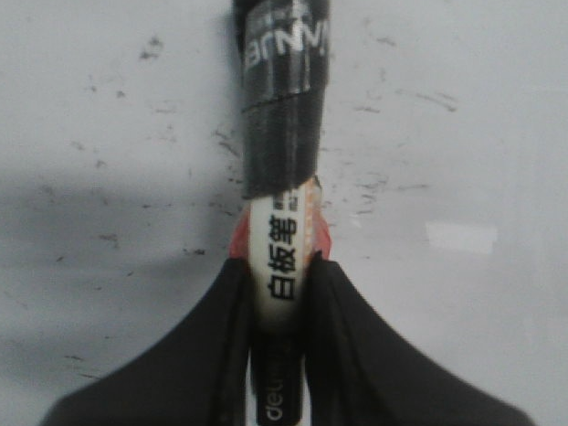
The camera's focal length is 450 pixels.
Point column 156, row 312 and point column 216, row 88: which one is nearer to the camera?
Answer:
point column 216, row 88
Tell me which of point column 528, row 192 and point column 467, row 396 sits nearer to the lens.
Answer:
point column 467, row 396
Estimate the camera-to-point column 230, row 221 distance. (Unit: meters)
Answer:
about 0.146 m
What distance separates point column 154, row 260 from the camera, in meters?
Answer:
about 0.158 m
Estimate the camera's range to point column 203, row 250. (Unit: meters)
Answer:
about 0.154 m
